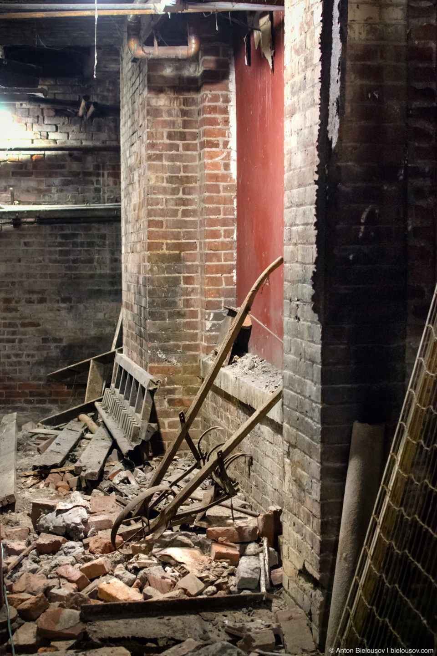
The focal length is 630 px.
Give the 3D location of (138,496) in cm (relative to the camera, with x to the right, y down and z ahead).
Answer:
(-46, 97, 363)

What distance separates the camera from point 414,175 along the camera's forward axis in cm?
284

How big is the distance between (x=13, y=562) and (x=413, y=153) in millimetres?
3088

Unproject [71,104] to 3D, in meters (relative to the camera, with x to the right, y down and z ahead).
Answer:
(-2.15, -3.27, 9.23)

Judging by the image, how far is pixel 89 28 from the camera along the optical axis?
766 centimetres

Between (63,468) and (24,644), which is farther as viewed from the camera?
(63,468)

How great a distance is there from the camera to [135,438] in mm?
5379

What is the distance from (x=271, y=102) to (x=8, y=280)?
6.37m

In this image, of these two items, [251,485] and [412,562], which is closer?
[412,562]

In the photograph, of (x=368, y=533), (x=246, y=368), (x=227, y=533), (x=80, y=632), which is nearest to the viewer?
(x=368, y=533)

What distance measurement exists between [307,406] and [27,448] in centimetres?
411

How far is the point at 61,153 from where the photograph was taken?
9422 mm

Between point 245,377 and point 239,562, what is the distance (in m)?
1.31

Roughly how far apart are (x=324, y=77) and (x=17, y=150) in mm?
7505

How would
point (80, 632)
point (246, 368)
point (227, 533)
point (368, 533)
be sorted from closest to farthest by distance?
1. point (368, 533)
2. point (80, 632)
3. point (227, 533)
4. point (246, 368)

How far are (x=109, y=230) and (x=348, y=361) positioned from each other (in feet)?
23.8

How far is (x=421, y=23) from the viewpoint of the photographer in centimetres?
278

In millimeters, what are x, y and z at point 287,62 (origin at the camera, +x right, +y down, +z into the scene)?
(346, -1324, 3141)

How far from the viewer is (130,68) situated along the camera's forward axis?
6.18 m

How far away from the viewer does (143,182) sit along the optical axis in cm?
562

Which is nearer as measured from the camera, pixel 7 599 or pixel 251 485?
pixel 7 599

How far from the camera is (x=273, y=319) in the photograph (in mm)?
4363

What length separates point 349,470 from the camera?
9.25 ft
